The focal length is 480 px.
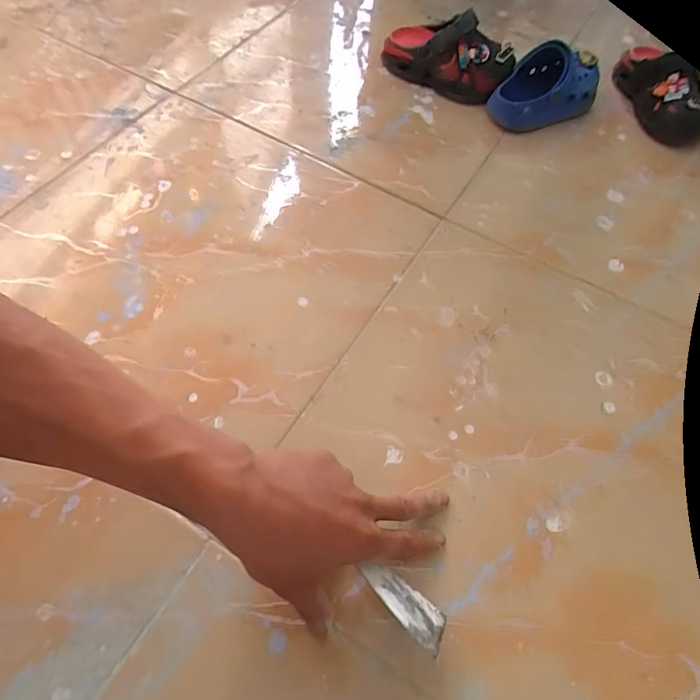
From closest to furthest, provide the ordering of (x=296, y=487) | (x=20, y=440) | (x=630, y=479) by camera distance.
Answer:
(x=20, y=440) < (x=296, y=487) < (x=630, y=479)

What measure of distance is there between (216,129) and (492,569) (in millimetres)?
572

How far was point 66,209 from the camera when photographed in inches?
20.90

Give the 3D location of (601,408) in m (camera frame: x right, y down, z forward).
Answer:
(0.228, 0.053, 0.435)

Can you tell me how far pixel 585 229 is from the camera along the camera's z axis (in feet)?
1.737

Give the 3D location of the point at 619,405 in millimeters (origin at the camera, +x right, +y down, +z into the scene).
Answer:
(245, 51, 438)

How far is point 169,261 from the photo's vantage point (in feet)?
1.626

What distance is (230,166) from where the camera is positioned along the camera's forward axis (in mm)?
573

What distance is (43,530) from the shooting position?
0.373 metres

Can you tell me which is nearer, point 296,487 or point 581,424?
point 296,487

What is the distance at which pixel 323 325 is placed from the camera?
1.532ft

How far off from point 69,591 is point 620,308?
1.782 feet

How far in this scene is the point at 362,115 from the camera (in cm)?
61.7

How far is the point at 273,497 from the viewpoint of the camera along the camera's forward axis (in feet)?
0.911

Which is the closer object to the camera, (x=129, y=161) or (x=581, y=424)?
(x=581, y=424)

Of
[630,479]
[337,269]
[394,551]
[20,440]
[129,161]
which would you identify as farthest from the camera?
[129,161]

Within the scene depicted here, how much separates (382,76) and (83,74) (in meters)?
0.403

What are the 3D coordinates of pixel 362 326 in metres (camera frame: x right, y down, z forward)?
(0.013, -0.022, 0.470)

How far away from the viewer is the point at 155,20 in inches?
28.14

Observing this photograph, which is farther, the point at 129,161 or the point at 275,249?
the point at 129,161

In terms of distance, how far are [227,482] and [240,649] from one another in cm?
15.7

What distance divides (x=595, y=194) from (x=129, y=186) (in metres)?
0.539

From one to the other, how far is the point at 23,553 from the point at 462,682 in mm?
334
